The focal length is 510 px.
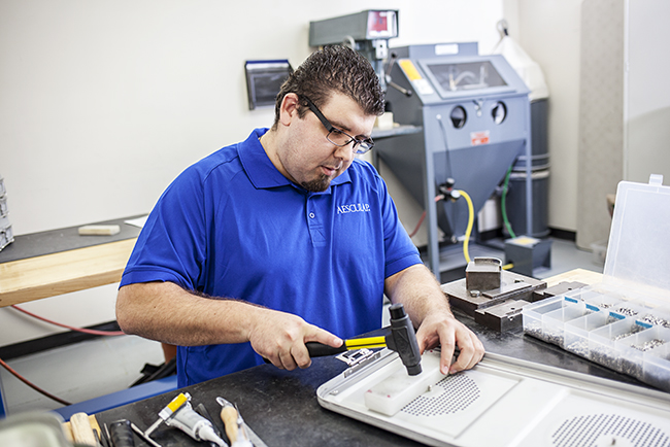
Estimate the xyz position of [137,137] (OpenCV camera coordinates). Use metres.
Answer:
(-1.16, -0.51, 3.01)

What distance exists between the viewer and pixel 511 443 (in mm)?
712

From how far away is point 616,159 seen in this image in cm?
362

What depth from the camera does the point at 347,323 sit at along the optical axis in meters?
1.30

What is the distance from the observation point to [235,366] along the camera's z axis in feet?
3.86

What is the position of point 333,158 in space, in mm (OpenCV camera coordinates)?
(-4, -155, 1214)

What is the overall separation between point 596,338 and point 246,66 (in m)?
2.80

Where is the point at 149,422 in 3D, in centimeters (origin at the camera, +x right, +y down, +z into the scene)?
(-31, 33, 85)

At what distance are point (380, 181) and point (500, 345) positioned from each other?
1.93 ft

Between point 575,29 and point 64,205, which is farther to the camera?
point 575,29

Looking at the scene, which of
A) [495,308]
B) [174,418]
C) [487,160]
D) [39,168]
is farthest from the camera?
[487,160]

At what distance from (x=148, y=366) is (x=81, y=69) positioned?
1650 mm

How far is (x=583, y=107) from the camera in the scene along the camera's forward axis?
3805 mm

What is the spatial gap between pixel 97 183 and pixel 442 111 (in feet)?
6.85

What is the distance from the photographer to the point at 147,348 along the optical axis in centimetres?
295

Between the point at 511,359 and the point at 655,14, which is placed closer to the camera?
the point at 511,359

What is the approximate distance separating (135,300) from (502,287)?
832mm

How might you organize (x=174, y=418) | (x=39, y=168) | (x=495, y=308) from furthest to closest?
(x=39, y=168)
(x=495, y=308)
(x=174, y=418)

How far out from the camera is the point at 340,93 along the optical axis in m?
1.15

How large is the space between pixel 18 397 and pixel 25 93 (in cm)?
155

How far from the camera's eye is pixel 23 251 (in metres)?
2.03

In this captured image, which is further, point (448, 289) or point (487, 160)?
point (487, 160)

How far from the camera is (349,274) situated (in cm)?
131
